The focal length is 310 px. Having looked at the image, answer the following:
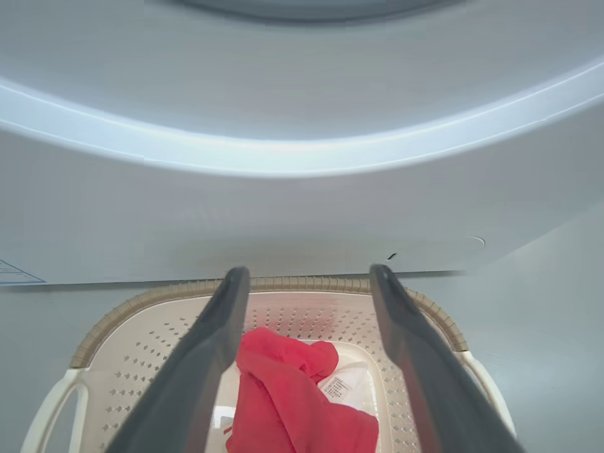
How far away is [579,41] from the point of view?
5.08 inches

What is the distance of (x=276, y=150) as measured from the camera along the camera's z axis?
16.9 centimetres

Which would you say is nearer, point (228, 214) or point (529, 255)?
point (228, 214)

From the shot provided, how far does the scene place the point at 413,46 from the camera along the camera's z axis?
131 mm

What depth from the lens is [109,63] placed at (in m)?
0.122

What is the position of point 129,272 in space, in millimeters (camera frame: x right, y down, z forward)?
(-165, 45, 290)

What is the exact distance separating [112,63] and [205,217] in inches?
4.24

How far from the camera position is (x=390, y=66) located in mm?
139

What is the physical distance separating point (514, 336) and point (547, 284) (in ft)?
0.350

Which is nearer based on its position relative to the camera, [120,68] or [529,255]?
[120,68]

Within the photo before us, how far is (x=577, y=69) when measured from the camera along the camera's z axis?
0.136 m

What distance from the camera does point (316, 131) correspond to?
167 mm

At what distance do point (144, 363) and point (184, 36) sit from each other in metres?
0.247

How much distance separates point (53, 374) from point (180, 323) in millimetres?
167

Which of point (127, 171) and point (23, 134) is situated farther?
point (127, 171)

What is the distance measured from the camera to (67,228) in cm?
20.7

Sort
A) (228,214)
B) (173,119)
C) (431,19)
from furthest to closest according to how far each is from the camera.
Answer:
(228,214) > (173,119) > (431,19)

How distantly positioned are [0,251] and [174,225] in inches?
5.75

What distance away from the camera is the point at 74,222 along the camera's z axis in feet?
0.655

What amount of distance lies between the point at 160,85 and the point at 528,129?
18.4 cm

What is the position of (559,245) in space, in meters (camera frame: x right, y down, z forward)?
(0.395, 0.029, 0.450)

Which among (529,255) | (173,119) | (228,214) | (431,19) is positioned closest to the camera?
(431,19)

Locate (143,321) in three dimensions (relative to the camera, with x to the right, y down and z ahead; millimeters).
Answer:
(-116, 70, 222)
